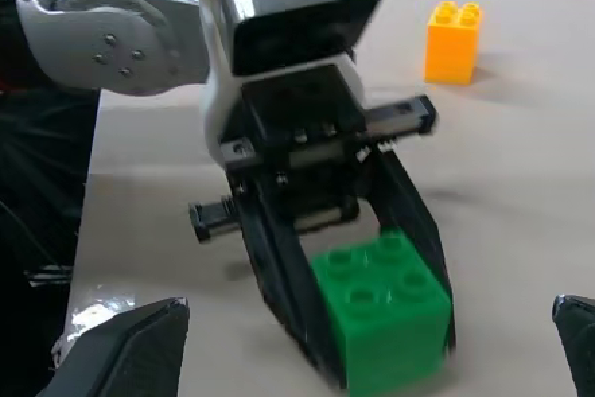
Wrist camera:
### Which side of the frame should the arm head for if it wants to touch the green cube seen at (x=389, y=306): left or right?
right

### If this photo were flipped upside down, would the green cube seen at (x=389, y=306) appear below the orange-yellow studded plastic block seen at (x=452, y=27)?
no

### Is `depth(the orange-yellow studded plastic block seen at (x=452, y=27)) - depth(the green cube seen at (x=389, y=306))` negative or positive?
positive

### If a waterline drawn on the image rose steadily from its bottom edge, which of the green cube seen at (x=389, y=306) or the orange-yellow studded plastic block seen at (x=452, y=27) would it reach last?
the orange-yellow studded plastic block

